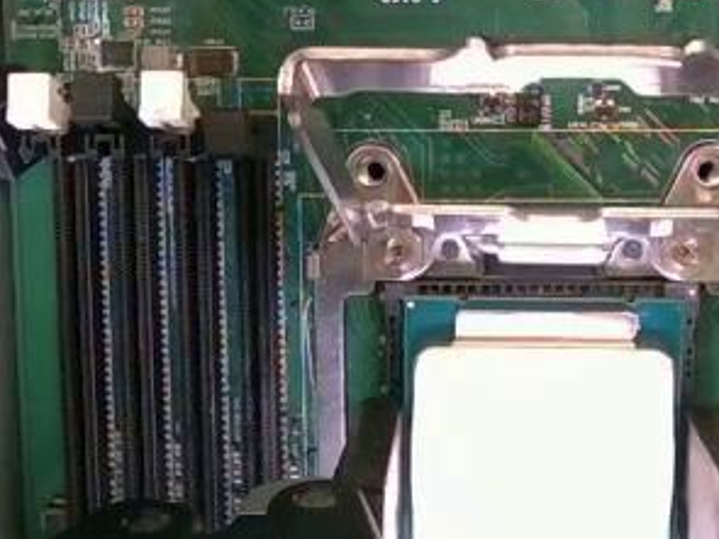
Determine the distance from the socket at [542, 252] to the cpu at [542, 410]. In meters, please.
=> Straight-line distance, the socket at [542, 252] to the cpu at [542, 410]: 0.025 m.
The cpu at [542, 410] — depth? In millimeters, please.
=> From where the picture was taken, the cpu at [542, 410] is about 155 mm away.
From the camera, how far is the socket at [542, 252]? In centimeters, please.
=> From where the picture was taken, the socket at [542, 252] is about 15.4 cm away.
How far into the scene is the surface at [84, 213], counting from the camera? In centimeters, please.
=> From where the picture was taken, the surface at [84, 213] is about 16.6 cm away.
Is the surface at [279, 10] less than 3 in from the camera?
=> Nope.
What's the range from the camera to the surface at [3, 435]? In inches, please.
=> Relative to the camera, the surface at [3, 435] sits at a depth of 7.0 in.
